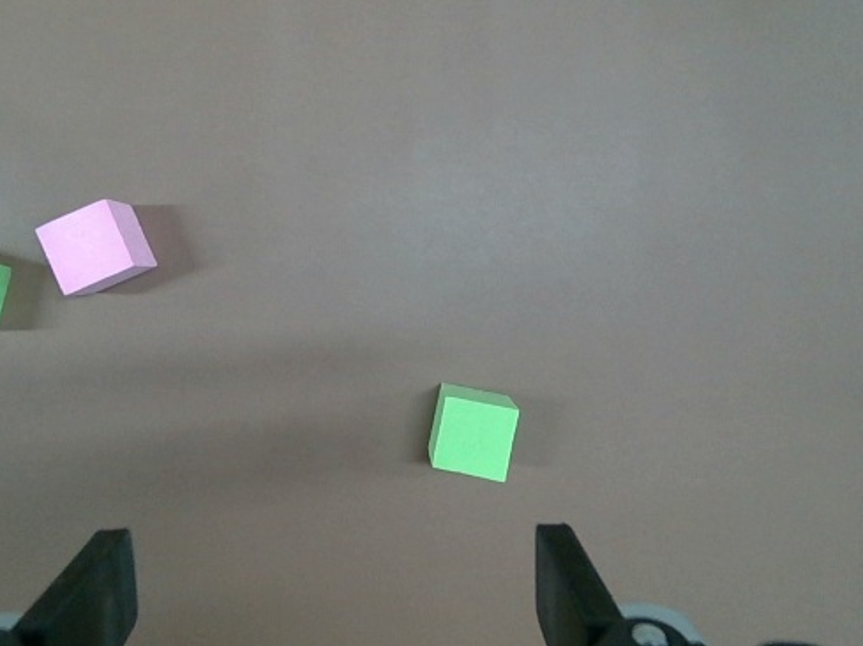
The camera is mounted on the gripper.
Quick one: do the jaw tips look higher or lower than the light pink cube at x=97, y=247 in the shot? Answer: The jaw tips are lower in the shot.
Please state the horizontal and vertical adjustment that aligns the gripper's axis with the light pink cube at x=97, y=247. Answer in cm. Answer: Go 21.2 cm left and 4.6 cm up.
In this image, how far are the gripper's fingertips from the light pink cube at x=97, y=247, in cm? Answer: Looks like 44.5 cm.
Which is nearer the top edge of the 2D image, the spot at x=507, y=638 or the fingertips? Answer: The fingertips are nearer the top of the 2D image than the spot at x=507, y=638.
